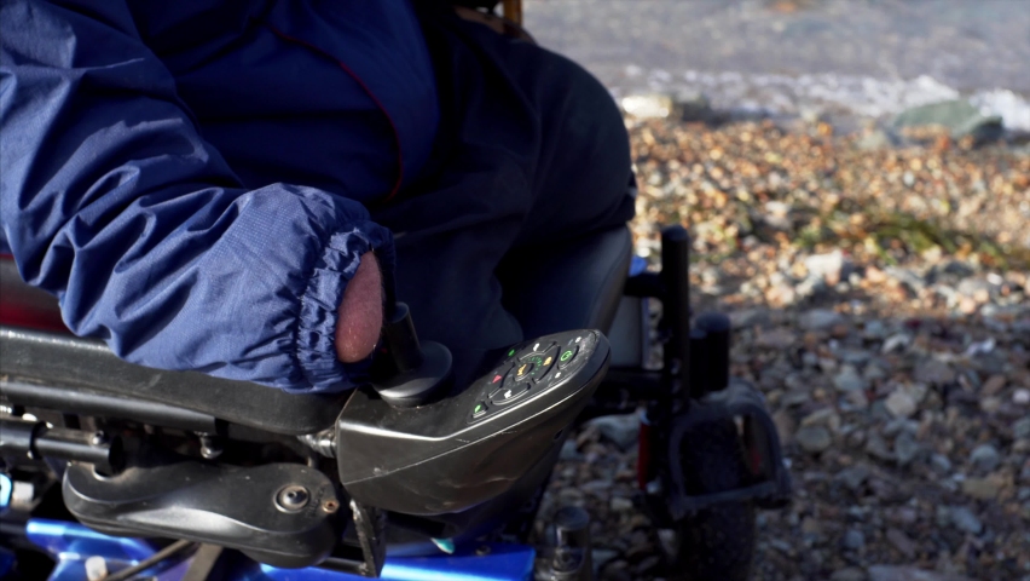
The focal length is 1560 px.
Query: Where along the depth axis is the black plastic housing at <459, 439>, counting from the camera? [feet] Roughly is fine. Spell it out.
Result: three feet
Query: In this picture, how far from the camera is the rock at <952, 119>? [feet] Roughly is fine. Spell it out.
Result: ten feet
Query: Of the spot at <154, 95> and the spot at <804, 478>, which sits deeper in the scene?
Result: the spot at <804, 478>
Query: What's the camera's distance to the spot at <883, 328>? [feet] Roughly is fine. Spell it out.
Result: seven feet
Query: How far back from the lens is the spot at <573, 487>? [feet] Roughly is fine. Spell it out.
Result: six feet
Query: Length of the straight line joining the rock at <952, 119> and the black plastic housing at <459, 439>? [feet] Roughly is fine. Spell it out.
Result: eight feet
Query: Next, the distance between the spot at <804, 478> and the spot at <154, 95>. [feet] Roughly is fine. Spell it out.
Result: three feet
